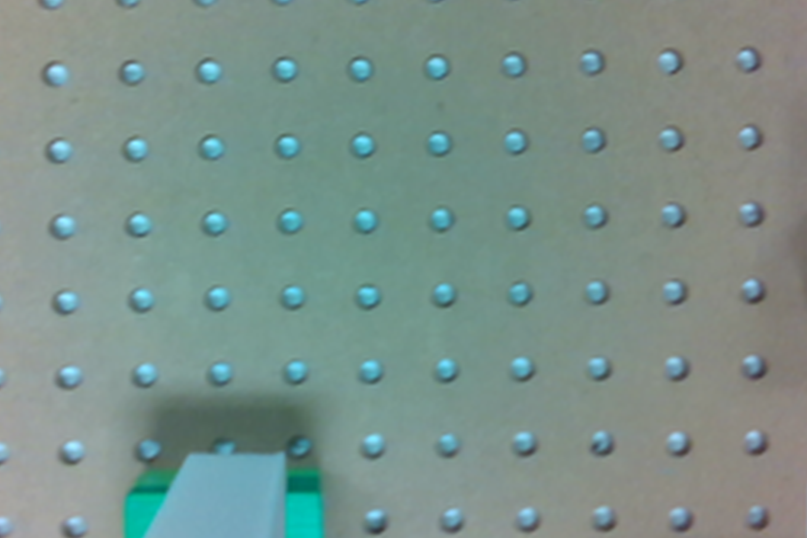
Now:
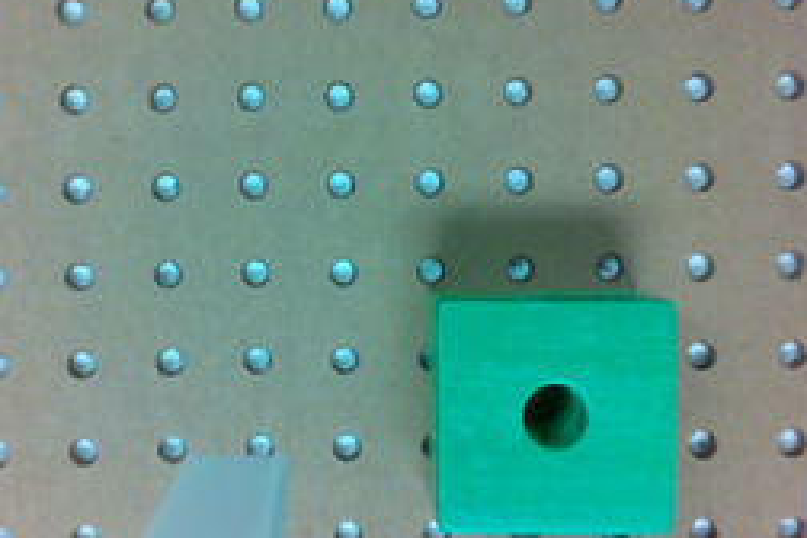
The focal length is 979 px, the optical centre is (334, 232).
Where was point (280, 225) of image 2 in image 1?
[15, 413]
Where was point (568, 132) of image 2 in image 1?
[260, 334]
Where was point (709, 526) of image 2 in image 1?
out of view
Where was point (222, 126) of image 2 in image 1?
out of view
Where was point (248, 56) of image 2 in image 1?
out of view
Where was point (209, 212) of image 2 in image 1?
out of view
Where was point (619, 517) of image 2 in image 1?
out of view
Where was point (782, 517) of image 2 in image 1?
out of view
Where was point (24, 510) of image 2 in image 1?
out of view
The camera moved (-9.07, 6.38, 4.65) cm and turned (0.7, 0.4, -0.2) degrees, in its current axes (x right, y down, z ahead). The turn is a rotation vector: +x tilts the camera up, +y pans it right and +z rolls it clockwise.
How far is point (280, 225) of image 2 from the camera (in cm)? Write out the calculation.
Same point in image 1: (15, 413)
Lens distortion: small
Without the rotation = (15, 413) rotated by (-0.7, -0.4, 0.2) degrees = (6, 425)
Shift in x = 6 - 280 = -274 px
Pixels from centre = 6 - 334 = -328 px
Depth = (focal length * move right - pixels from centre * move ahead) / shift = (979 * (-9.07) - (-328) * 4.65) / (-274) = (-8879.53 - (-1525.2)) / (-274) = -7354.33 / (-274) = 26.8 cm
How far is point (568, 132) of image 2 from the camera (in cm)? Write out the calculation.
Same point in image 1: (260, 334)
Lens distortion: small
Without the rotation = (260, 334) rotated by (-0.7, -0.4, 0.2) degrees = (253, 346)
Shift in x = 253 - 568 = -315 px
Pixels from centre = 253 - 334 = -81 px
Depth = (focal length * move right - pixels from centre * move ahead) / shift = (979 * (-9.07) - (-81) * 4.65) / (-315) = (-8879.53 - (-376.65)) / (-315) = -8502.88 / (-315) = 27.0 cm
